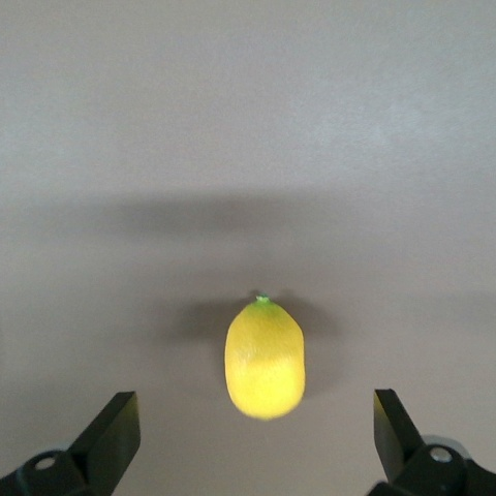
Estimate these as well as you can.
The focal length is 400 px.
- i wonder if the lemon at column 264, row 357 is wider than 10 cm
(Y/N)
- N.
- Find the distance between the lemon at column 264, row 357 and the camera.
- Somewhere near 26.7 cm.
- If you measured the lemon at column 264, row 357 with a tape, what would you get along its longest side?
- About 8.8 cm.
